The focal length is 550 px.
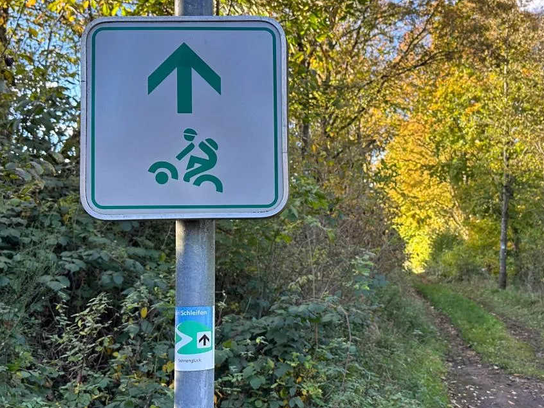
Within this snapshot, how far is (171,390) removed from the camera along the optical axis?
3.18 m

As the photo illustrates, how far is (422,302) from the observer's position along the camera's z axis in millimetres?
17283

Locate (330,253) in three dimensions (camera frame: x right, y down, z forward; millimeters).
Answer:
(672, 557, 6183)

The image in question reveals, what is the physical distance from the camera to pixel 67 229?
15.0 feet

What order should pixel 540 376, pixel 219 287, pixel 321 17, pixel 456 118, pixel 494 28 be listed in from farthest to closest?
pixel 456 118 > pixel 494 28 > pixel 540 376 > pixel 321 17 > pixel 219 287

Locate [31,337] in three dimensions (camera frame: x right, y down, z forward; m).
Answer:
(-1.61, 0.92, 4.05)

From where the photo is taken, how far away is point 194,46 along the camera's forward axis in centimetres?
154

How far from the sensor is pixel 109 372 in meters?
3.63

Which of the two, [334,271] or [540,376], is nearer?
[334,271]

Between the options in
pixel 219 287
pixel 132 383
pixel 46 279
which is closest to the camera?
pixel 132 383

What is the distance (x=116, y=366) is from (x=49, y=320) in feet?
3.85

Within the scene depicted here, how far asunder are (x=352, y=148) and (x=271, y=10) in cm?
289

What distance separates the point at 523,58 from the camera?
58.0ft

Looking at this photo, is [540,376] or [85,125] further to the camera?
[540,376]

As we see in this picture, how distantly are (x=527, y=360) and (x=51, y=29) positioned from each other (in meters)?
9.97

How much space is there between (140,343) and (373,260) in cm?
558

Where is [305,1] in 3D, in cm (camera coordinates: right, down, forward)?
(40, -228, 634)

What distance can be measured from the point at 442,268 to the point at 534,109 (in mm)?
9626

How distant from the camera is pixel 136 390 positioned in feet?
10.6

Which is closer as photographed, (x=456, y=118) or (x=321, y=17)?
(x=321, y=17)

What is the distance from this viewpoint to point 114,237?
188 inches

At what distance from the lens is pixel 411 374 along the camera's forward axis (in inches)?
301

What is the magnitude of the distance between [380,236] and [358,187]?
4.93ft
